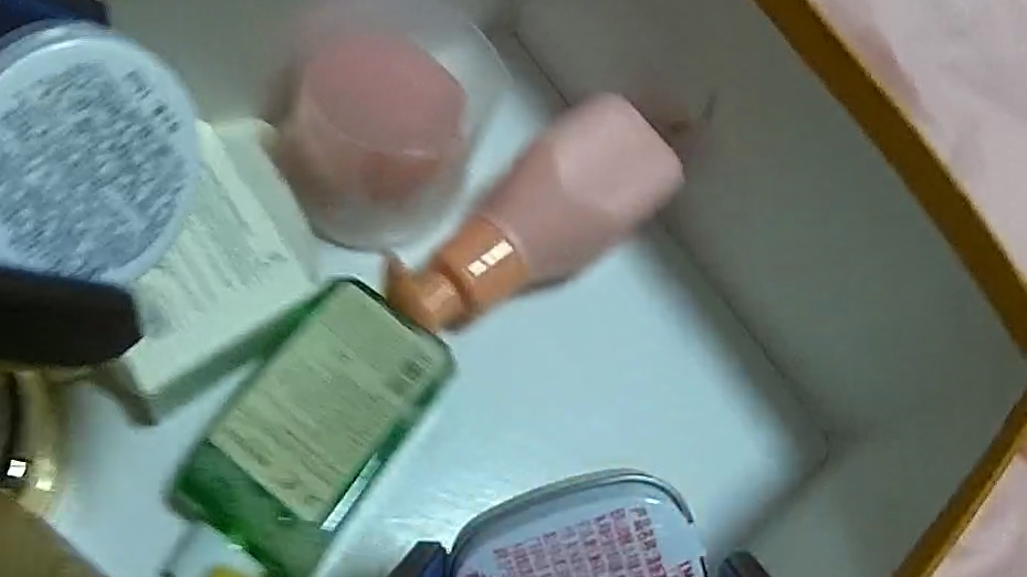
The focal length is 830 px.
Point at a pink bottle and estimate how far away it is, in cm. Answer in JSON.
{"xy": [557, 208], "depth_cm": 24.7}
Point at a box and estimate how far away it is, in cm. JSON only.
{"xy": [821, 163], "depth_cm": 23.4}
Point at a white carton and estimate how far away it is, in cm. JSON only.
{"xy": [226, 269], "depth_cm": 21.0}
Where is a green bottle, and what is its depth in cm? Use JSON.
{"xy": [320, 418], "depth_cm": 20.8}
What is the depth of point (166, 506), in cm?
21.0
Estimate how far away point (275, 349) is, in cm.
21.1
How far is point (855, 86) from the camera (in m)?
0.212
